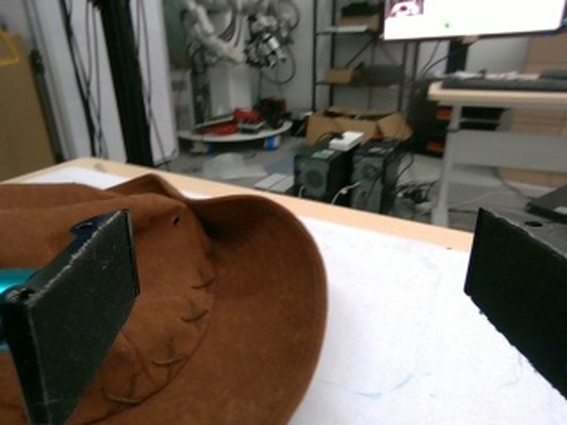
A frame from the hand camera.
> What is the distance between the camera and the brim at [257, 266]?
The brim at [257, 266] has a depth from the camera of 30.0 centimetres.
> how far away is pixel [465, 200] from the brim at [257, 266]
The brim at [257, 266] and pixel [465, 200] sit about 214.0 centimetres from each other.
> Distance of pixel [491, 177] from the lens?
Pixel [491, 177] is at a depth of 246.9 centimetres.
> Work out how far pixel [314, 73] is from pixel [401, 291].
The segment joining pixel [314, 73] and pixel [401, 291] has a length of 307.4 centimetres.
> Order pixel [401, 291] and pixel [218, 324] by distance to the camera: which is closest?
Of pixel [218, 324] and pixel [401, 291], the one nearer the lens is pixel [218, 324].
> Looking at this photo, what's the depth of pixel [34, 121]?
Seen from the camera, pixel [34, 121] lies at a depth of 183.7 centimetres.
